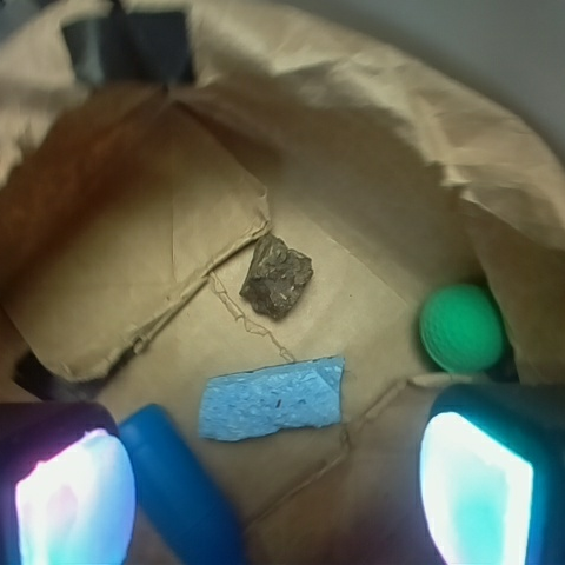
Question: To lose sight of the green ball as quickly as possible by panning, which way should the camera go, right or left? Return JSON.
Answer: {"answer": "left"}

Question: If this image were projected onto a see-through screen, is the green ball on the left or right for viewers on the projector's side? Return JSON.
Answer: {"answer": "right"}

